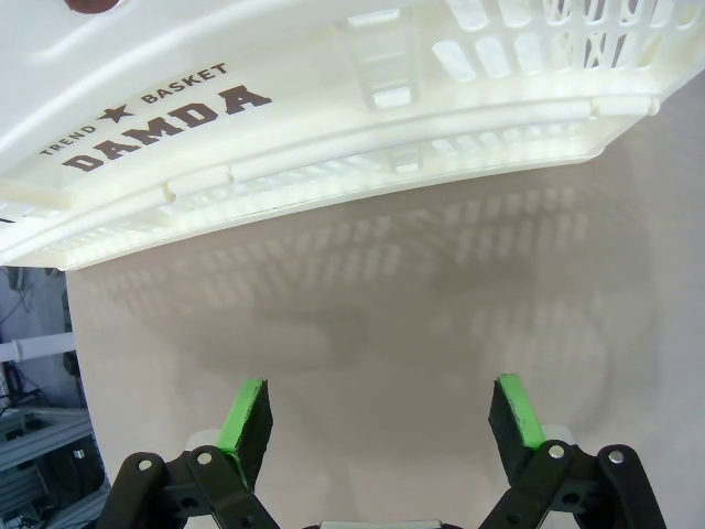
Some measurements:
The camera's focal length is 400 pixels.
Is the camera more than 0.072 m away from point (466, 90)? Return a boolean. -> True
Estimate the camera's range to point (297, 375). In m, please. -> 0.224 m
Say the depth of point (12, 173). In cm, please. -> 9.4 cm
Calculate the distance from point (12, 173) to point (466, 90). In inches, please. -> 5.9 in
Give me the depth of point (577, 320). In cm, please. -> 19.5 cm
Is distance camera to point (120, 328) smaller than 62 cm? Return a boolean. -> True
